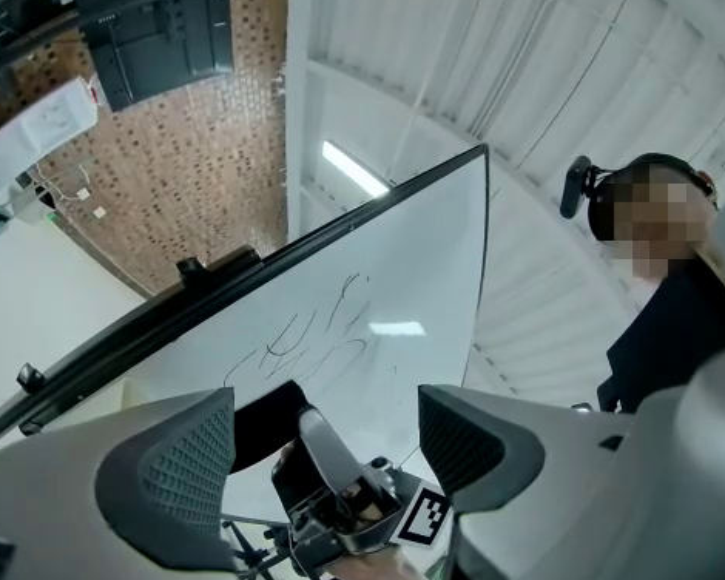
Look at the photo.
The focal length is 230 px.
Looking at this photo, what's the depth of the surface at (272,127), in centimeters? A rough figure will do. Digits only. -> 203
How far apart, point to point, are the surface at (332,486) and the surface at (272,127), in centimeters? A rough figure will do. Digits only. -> 283
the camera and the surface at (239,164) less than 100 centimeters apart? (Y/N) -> N
